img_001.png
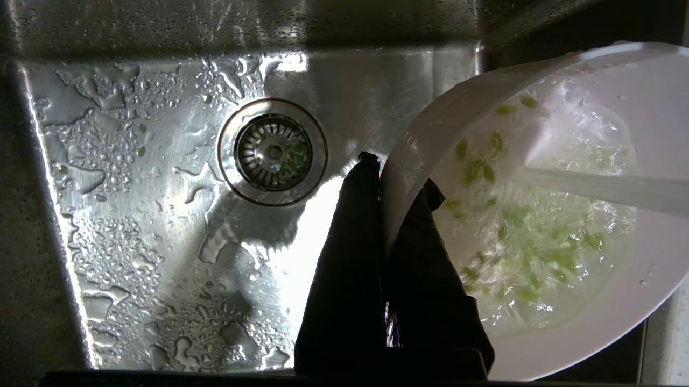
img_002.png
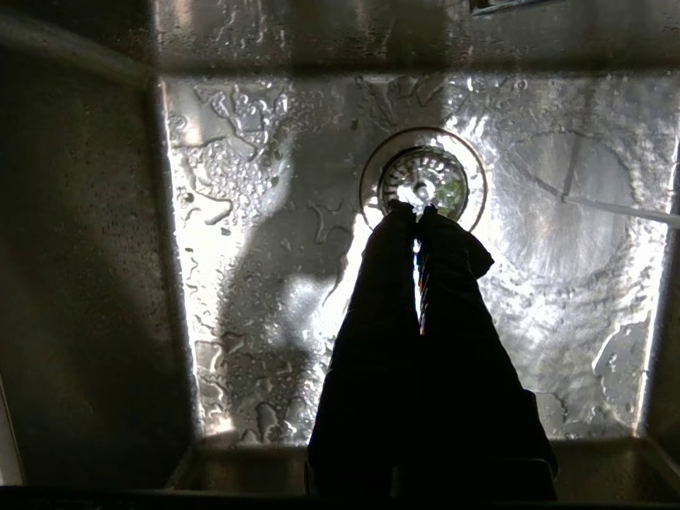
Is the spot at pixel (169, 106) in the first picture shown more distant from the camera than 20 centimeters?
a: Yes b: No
a
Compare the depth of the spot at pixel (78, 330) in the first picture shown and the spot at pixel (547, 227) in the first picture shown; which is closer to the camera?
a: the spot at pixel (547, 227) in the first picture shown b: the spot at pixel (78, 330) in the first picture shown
a
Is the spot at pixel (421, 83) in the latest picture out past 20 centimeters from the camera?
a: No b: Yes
b
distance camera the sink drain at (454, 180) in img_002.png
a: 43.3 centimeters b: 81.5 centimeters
a
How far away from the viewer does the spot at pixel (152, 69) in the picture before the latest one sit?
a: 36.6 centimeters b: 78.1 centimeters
a
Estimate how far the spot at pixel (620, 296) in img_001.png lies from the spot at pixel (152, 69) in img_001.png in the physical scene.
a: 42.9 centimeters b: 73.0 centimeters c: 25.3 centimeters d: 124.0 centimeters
a
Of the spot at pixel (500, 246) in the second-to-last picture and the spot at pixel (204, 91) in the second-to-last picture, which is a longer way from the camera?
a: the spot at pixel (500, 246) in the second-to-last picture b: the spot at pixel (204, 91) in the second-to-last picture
b
